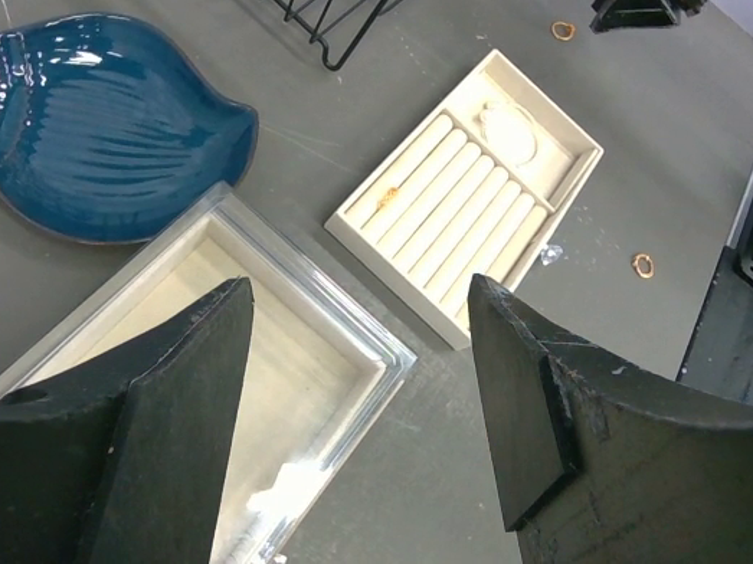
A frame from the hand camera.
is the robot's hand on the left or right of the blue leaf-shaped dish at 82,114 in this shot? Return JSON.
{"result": "right"}
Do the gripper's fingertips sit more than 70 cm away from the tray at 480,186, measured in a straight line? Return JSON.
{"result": false}
